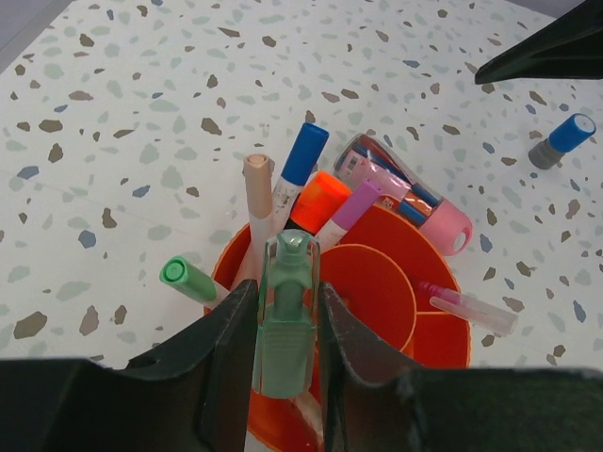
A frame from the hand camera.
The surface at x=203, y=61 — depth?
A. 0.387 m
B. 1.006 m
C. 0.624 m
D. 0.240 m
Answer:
A. 0.387 m
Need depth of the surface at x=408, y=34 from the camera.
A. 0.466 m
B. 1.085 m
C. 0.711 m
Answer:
A. 0.466 m
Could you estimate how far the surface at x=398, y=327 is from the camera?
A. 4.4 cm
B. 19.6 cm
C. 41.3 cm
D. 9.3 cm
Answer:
B. 19.6 cm
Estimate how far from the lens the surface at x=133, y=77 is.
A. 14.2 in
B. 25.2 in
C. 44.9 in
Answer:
A. 14.2 in
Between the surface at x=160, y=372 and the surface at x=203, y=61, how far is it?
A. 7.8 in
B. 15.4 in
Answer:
B. 15.4 in
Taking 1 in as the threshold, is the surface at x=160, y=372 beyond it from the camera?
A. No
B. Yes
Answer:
B. Yes
